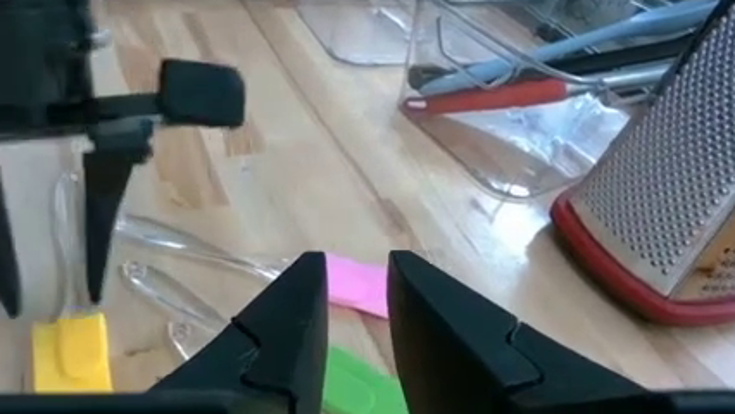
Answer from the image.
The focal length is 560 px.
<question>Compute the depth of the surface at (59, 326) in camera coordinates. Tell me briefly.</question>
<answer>Measured from the camera, the surface at (59, 326) is 25.8 centimetres away.</answer>
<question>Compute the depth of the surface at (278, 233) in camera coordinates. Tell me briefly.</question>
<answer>Measured from the camera, the surface at (278, 233) is 34.6 centimetres away.</answer>
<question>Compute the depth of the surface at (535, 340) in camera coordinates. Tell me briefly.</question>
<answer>Measured from the camera, the surface at (535, 340) is 7.3 centimetres away.</answer>
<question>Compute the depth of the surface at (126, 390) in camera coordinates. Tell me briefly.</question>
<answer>Measured from the camera, the surface at (126, 390) is 25.8 centimetres away.</answer>
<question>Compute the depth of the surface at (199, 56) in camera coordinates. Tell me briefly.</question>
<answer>Measured from the camera, the surface at (199, 56) is 48.4 centimetres away.</answer>
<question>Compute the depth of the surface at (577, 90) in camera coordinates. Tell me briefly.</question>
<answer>Measured from the camera, the surface at (577, 90) is 46.4 centimetres away.</answer>
